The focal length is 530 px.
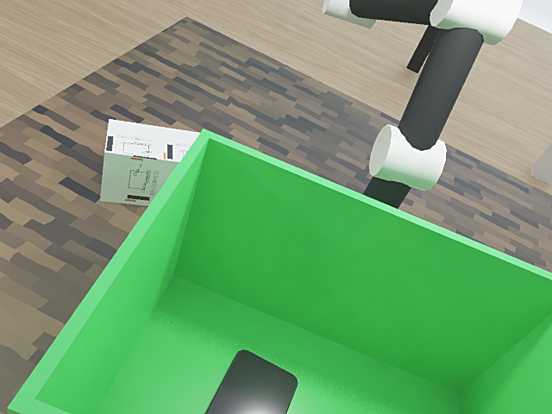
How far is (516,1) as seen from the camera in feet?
1.726

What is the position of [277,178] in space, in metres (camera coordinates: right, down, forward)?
(0.001, -0.027, 0.514)

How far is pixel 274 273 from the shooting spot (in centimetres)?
60.0

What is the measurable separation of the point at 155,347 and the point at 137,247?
0.725 feet

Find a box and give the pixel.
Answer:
(141,160)

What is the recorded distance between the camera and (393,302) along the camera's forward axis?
0.579 metres

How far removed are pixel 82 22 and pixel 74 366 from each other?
7.516 feet

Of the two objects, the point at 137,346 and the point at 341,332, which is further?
the point at 341,332

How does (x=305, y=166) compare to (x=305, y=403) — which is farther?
(x=305, y=166)

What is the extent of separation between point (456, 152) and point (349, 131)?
23.4 cm

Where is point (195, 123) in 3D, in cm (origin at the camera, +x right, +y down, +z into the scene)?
(-13.4, -13.8, 87.8)

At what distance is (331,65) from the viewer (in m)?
2.734

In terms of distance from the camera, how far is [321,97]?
1.060m

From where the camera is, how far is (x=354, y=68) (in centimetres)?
279.1

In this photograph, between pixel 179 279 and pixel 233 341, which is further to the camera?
pixel 179 279

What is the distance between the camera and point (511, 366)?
22.19 inches

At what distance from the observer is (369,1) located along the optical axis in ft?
2.154

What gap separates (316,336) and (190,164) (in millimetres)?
292
